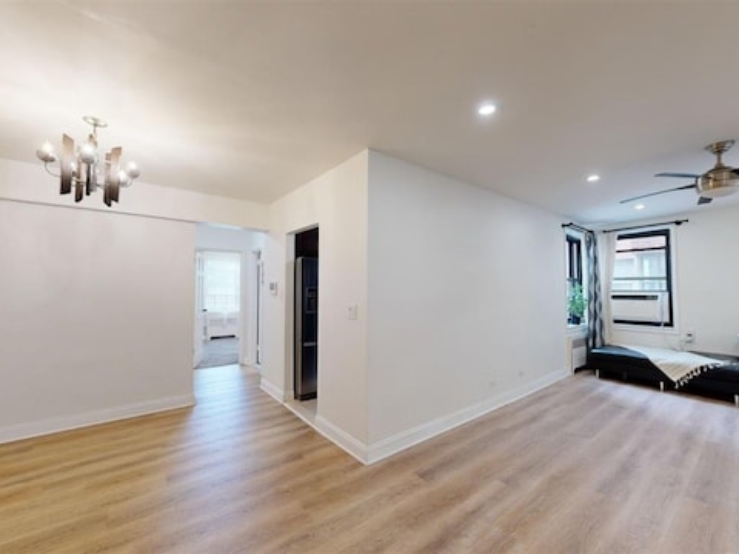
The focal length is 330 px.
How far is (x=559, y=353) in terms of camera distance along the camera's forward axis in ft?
16.9

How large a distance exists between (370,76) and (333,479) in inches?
109

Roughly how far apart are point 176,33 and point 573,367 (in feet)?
21.2

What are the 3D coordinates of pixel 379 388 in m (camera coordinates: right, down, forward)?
(0.10, 0.97, 2.84)

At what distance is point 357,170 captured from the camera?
9.65ft

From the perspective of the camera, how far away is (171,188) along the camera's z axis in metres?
4.07

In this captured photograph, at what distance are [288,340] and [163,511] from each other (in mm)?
2259

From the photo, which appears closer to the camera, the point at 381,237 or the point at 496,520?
the point at 496,520

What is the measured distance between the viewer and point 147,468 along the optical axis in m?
2.67

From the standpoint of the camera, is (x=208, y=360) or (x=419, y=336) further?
(x=208, y=360)

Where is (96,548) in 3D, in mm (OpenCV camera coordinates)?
(-1508, 1507, 1867)

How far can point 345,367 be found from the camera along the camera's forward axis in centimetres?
303

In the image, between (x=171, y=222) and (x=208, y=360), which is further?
(x=208, y=360)

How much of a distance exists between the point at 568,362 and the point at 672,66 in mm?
4760

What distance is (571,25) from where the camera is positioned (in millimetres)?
1498

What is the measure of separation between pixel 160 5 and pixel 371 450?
3070 mm

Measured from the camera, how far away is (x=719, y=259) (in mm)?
4882

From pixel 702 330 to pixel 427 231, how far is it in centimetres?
524

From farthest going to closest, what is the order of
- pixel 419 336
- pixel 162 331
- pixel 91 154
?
pixel 162 331, pixel 419 336, pixel 91 154

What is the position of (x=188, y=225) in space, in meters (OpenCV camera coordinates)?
(-2.28, -0.66, 4.23)

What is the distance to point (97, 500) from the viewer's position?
2.28 metres

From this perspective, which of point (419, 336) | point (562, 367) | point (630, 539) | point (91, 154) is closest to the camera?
point (630, 539)

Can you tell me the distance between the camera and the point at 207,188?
4.08 m
